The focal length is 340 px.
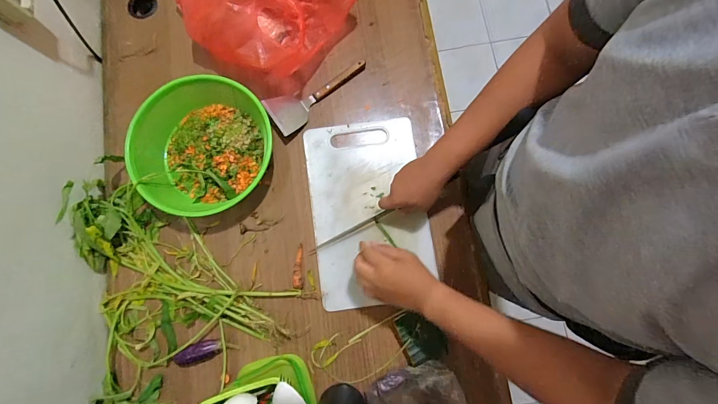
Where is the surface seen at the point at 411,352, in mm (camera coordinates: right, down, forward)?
(92, 270, 616)

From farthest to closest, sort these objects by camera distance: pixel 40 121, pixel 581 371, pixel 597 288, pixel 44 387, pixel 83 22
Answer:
pixel 83 22 > pixel 40 121 > pixel 44 387 > pixel 581 371 > pixel 597 288

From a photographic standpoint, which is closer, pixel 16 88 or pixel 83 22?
pixel 16 88

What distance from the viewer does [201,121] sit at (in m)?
0.694

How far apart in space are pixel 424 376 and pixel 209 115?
0.655 m

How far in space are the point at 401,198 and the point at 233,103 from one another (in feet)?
1.348

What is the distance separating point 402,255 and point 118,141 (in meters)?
0.685

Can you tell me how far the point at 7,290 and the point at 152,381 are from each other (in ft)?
1.082

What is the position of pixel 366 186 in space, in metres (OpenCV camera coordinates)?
(0.015, -0.033, 0.688)

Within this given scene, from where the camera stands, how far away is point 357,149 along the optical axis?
701mm

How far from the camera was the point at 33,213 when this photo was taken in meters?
0.673

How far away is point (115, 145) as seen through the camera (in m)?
0.751

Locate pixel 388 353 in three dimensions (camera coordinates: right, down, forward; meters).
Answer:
(0.054, 0.279, 0.632)

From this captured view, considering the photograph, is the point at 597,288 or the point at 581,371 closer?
the point at 597,288

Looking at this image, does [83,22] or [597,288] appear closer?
[597,288]

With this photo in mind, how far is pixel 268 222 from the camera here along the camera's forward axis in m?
0.684

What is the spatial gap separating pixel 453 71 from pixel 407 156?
1.033 meters

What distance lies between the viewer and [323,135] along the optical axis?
0.698m

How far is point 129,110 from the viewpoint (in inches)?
29.71

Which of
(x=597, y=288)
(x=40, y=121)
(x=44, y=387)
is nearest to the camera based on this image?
(x=597, y=288)

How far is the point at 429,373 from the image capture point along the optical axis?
0.609m

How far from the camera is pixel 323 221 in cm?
67.7

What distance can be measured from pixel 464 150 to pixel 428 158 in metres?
0.066
